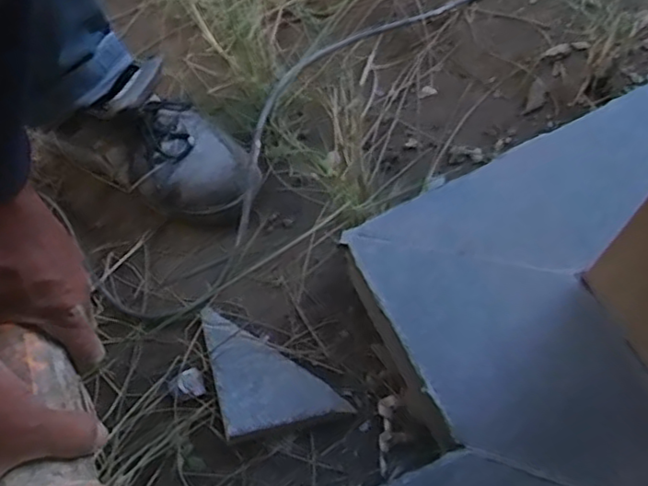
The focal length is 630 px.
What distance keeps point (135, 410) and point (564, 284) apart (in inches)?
14.39

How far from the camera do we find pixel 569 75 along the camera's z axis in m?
0.69

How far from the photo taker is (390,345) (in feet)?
1.87

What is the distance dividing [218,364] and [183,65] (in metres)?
0.34

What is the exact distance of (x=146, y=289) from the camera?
63.1 centimetres

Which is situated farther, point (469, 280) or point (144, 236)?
point (144, 236)

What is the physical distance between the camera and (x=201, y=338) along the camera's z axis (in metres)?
0.58

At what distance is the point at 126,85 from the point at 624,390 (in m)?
0.49

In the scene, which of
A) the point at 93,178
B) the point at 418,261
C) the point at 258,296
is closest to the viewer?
the point at 418,261

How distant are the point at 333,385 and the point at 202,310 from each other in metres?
0.14

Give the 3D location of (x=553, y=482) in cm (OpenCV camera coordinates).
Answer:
(15.4, 16.1, 42.4)

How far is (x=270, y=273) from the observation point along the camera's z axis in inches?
24.42

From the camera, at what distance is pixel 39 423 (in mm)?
361

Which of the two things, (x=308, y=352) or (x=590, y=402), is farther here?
(x=308, y=352)

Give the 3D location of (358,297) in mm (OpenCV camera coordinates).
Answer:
(32, 51, 592)

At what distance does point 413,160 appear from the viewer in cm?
66.7

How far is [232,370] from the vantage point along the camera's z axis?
21.98 inches

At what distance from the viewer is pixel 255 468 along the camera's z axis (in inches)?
21.12

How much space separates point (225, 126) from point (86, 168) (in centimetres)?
15.9

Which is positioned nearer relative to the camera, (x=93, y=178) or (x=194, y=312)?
(x=194, y=312)

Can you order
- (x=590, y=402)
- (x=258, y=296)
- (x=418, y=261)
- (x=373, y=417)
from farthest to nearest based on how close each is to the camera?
(x=258, y=296) > (x=373, y=417) > (x=418, y=261) > (x=590, y=402)

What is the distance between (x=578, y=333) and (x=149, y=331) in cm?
38.4

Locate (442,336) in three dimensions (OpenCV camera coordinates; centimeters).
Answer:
(8.9, 7.0, 47.2)
